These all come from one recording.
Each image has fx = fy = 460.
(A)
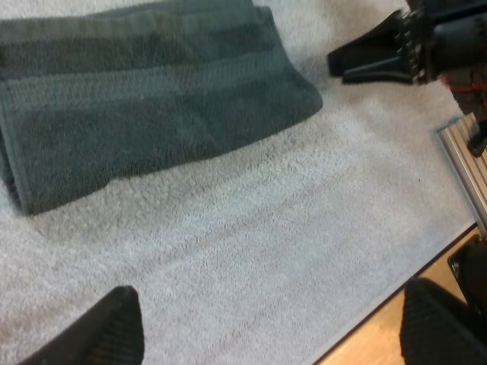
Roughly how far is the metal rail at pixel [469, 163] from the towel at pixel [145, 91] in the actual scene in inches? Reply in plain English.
From the metal rail at pixel [469, 163] to the towel at pixel [145, 91] it is 16.1 inches.
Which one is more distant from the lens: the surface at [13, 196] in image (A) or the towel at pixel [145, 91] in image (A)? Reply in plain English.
Between the towel at pixel [145, 91] in image (A) and the surface at [13, 196] in image (A), the one that lies farther from the camera is the towel at pixel [145, 91] in image (A).
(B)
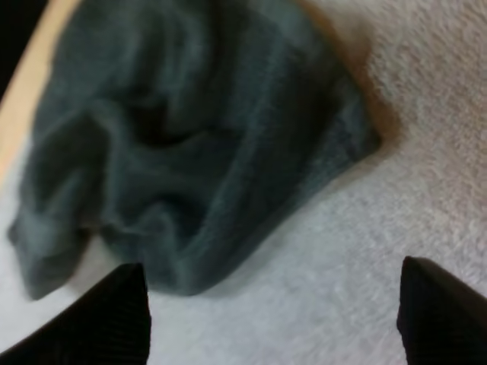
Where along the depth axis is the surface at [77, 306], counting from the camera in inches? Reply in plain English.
The estimated depth of the surface at [77, 306] from the camera is 3.4 inches.
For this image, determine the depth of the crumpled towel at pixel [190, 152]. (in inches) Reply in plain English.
The crumpled towel at pixel [190, 152] appears at a camera distance of 9.4 inches.
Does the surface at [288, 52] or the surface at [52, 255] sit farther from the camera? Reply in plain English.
Comparing how far the surface at [288, 52] and the surface at [52, 255] are from the camera, the farther is the surface at [52, 255].
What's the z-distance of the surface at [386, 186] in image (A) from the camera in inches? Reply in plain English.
The image puts the surface at [386, 186] in image (A) at a depth of 20.4 inches.
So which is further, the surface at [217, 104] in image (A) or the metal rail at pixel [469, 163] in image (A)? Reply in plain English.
Of the pair the surface at [217, 104] in image (A) and the metal rail at pixel [469, 163] in image (A), the one farther out is the metal rail at pixel [469, 163] in image (A).
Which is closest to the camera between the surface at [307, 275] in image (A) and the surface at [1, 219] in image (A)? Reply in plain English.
Depth-wise, of the surface at [307, 275] in image (A) and the surface at [1, 219] in image (A), the nearer is the surface at [1, 219] in image (A).
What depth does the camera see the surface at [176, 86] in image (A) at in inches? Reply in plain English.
The image puts the surface at [176, 86] in image (A) at a depth of 16.0 inches.
